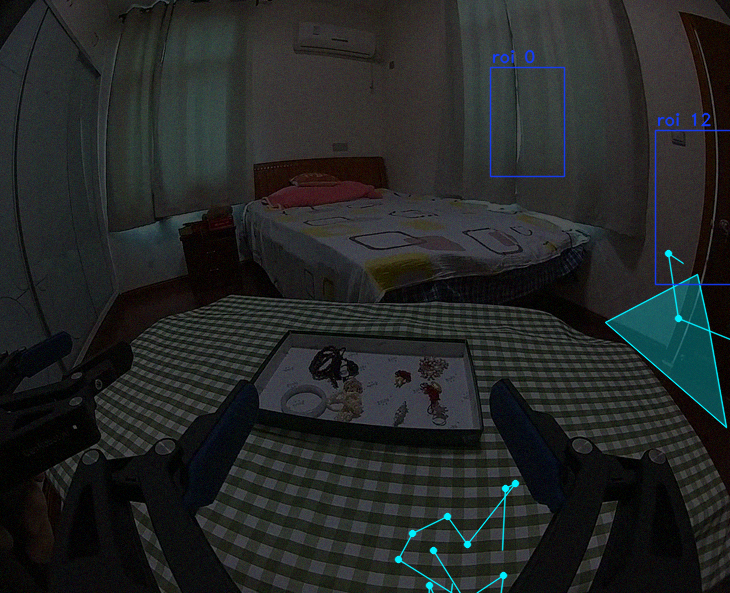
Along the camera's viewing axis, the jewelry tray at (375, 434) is 35.3 centimetres out.
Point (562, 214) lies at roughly 146.0 centimetres from the camera.
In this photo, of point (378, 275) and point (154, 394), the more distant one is point (378, 275).
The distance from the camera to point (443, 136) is 214.0 centimetres.
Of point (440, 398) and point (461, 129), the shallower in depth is point (440, 398).
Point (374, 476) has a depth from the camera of 31.3 centimetres.
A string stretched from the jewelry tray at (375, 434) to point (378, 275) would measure 53.1 centimetres.
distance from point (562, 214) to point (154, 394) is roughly 197.4 centimetres
